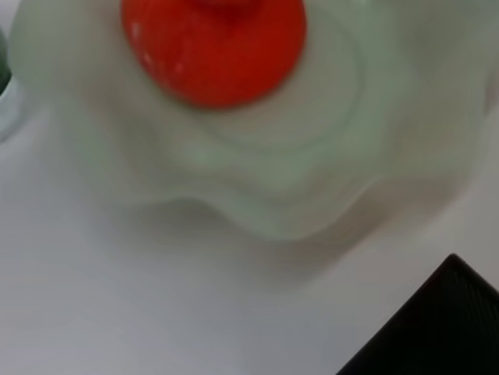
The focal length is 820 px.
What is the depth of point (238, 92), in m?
0.38
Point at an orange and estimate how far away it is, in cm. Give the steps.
Pixel: (214, 18)
Endpoints: (127, 36), (303, 4)
Apparent span = sqrt((303 - 127)^2 + (36 - 4)^2) = 179 px
Physical span: about 8.2 cm
Depth = focal length * physical span / apparent span = 820 * 8.2 / 179 = 37.6 cm
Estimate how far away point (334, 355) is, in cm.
34.5
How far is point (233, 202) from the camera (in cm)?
34.2
